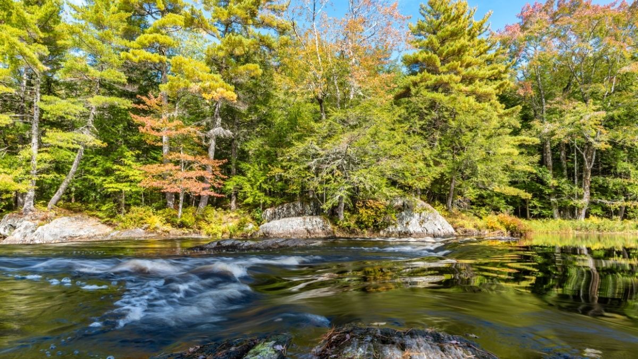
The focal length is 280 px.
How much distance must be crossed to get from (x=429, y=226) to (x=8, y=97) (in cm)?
2056

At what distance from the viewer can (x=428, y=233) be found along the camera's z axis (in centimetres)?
1173

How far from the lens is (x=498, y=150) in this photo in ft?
45.0

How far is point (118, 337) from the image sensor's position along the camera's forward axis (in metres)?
1.93

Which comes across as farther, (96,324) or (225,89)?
(225,89)

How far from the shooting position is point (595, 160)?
1961 centimetres

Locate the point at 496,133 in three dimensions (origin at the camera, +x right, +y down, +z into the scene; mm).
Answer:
(9575, -2490, 15086)

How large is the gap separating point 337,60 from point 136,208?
39.8ft

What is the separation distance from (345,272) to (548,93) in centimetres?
2333

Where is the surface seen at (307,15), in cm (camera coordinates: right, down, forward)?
(-56, -800, 1370)

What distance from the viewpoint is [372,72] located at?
15.0m

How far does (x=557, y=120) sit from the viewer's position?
1634cm

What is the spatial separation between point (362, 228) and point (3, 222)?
565 inches

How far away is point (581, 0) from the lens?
16422 mm

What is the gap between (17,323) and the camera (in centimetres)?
216

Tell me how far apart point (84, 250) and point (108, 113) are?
36.7 ft

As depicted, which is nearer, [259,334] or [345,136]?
[259,334]

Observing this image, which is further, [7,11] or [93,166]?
[93,166]

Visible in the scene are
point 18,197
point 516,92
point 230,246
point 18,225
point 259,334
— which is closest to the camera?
point 259,334

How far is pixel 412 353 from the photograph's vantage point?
53.3 inches

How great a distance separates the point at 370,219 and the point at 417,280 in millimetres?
8755

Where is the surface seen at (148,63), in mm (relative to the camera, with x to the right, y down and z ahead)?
(-8343, -5701, 13719)

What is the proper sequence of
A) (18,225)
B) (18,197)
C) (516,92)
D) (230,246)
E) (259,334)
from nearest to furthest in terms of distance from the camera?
(259,334)
(230,246)
(18,225)
(18,197)
(516,92)
